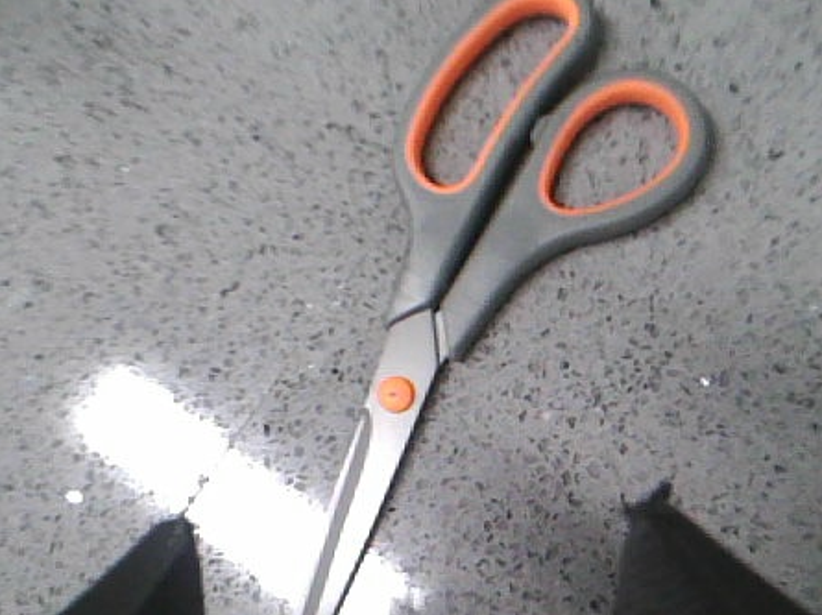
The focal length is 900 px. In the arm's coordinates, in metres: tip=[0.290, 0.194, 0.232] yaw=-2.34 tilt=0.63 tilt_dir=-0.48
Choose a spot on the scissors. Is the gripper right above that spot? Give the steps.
Scissors: pixel (486, 229)
Going straight down, the gripper lands at: (517, 564)
Gap right in the picture ≈ -0.001 m
Gap up in the picture ≈ 0.086 m
Picture right, in the arm's axes = (cos(yaw), sin(yaw)) = (cos(-2.34), sin(-2.34)) = (-0.696, -0.718)
Picture up, in the arm's axes = (-sin(yaw), cos(yaw)) = (0.718, -0.696)
Move = gap right × picture right + gap up × picture up = -0.001 × (-0.696, -0.718) + 0.086 × (0.718, -0.696) = (0.062, -0.059) m
Target = tip + move = (0.290, 0.194) + (0.062, -0.059) = (0.352, 0.135) m
Distance to move = √(0.062² + (-0.059)²) = 0.086 m
Lined up (within 0.02 m)? 0.086 ≥ 0.02, so no
